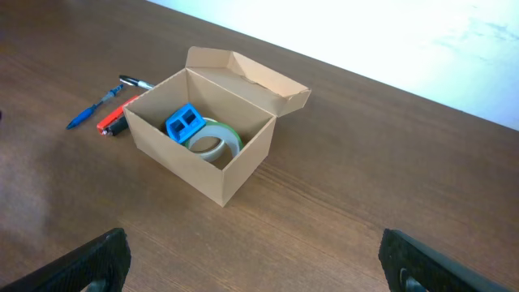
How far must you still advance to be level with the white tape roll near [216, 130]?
Approx. 32 cm.
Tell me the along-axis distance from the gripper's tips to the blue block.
Approx. 31 cm.
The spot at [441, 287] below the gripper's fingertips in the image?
Yes.
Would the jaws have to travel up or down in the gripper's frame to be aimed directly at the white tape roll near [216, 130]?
Down.
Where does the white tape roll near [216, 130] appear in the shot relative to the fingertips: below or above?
Above.
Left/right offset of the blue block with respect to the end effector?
11 cm left.
